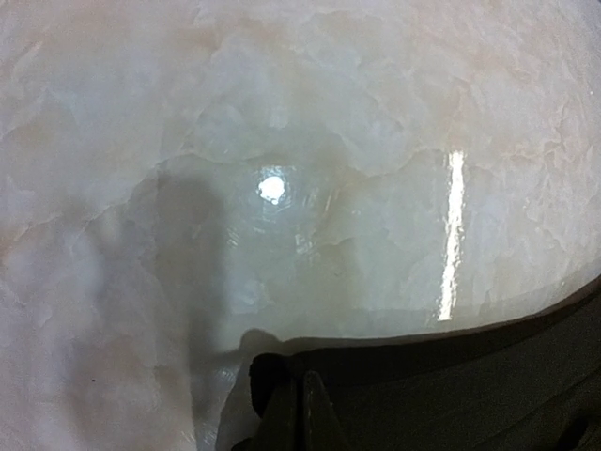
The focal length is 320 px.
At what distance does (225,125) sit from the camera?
0.373 feet

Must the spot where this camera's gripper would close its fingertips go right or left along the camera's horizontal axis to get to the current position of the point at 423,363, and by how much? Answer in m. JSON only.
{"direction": "right", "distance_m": 0.060}

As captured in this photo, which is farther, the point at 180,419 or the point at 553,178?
the point at 553,178

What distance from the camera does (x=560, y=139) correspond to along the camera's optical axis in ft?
0.520

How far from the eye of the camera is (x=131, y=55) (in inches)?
4.09

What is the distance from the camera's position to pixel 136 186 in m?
0.107

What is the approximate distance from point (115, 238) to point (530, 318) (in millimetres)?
222

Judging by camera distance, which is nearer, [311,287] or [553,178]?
[311,287]

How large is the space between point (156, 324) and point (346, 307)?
0.076 m

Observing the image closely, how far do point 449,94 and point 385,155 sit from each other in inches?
2.01

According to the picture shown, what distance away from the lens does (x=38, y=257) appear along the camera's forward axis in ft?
0.321

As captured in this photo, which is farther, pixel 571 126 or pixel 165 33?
pixel 571 126

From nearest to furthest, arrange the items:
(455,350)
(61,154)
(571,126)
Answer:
1. (61,154)
2. (455,350)
3. (571,126)

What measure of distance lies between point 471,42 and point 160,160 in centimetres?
16.7

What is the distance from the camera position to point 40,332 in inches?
3.86

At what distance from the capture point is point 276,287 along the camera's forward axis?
12.0 centimetres

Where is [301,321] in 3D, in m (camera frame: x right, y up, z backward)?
(0.001, -0.040, -0.122)

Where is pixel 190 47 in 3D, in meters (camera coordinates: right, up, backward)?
(-0.043, 0.068, -0.109)

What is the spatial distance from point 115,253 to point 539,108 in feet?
0.785

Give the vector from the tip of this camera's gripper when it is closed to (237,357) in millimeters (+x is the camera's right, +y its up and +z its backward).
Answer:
(-24, -1, -24)

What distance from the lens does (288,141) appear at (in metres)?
0.119

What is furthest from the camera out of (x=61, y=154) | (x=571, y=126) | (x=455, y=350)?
(x=571, y=126)

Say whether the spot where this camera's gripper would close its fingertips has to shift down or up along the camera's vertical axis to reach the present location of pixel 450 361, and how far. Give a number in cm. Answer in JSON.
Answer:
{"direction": "down", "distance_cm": 1.9}

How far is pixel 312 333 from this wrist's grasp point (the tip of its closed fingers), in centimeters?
3.2

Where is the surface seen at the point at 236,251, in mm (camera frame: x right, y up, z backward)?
(-23, -11, -116)

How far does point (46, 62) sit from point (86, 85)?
0.027m

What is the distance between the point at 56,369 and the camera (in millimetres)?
100
